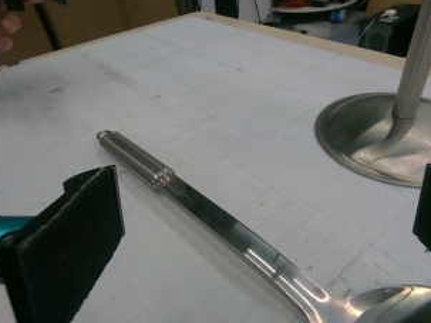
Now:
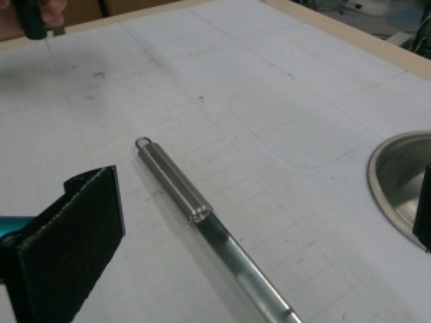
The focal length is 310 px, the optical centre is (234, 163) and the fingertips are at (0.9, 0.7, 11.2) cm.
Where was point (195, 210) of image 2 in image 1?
[157, 175]
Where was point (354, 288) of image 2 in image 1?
[313, 216]
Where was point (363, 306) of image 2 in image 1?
[322, 228]
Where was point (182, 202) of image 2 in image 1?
[145, 171]
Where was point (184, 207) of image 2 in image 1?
[147, 174]
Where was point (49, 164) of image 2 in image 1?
[10, 166]
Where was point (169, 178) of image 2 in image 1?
[131, 155]
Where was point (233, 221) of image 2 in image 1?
[197, 183]
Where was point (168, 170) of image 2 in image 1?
[129, 149]
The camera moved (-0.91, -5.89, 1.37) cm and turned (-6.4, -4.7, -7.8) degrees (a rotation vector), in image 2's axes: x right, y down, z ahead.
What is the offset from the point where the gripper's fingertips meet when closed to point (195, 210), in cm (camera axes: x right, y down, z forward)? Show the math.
In image 1: (157, 175)
Lens distortion: small
Corrected for the turn = (157, 175) rotated by (6.4, 4.7, 7.8) degrees = (185, 132)
Parallax in y = 132 − 210 = -78 px
Pixels from centre = 132 − 163 = -31 px
Depth = (focal length × move down − pixels from centre × move ahead) / parallax = (310 × (-5.89) − (-31) × 1.37) / (-78) = (-1825.9 − (-42.47)) / (-78) = -1783.43 / (-78) = 22.9 cm
Right of the camera = (x − centre x) × depth / focal length = (195 − 234) × 22.9 / 310 = -2.9 cm
Down from the camera = (y − centre y) × depth / focal length = (210 − 163) × 22.9 / 310 = 3.5 cm
From the fingertips = (right, down, depth) − fingertips = (-2.9, 3.5, 22.9) − (0.9, 0.7, 11.2) = (-3.8, 2.8, 11.7) cm
Would closing now pinch that exact spot? no
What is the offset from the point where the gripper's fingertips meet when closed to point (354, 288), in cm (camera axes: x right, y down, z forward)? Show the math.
In image 1: (313, 216)
Lens distortion: small
Corrected for the turn = (313, 216) rotated by (6.4, 4.7, 7.8) degrees = (334, 194)
Parallax in y = 194 − 288 = -94 px
Pixels from centre = 194 − 163 = 31 px
Depth = (focal length × move down − pixels from centre × move ahead) / parallax = (310 × (-5.89) − 31 × 1.37) / (-94) = (-1825.9 − 42.47) / (-94) = -1868.37 / (-94) = 19.9 cm
Right of the camera = (x − centre x) × depth / focal length = (354 − 234) × 19.9 / 310 = 7.7 cm
Down from the camera = (y − centre y) × depth / focal length = (288 − 163) × 19.9 / 310 = 8.0 cm
From the fingertips = (right, down, depth) − fingertips = (7.7, 8.0, 19.9) − (0.9, 0.7, 11.2) = (6.8, 7.3, 8.7) cm
Would closing now pinch that exact spot? no
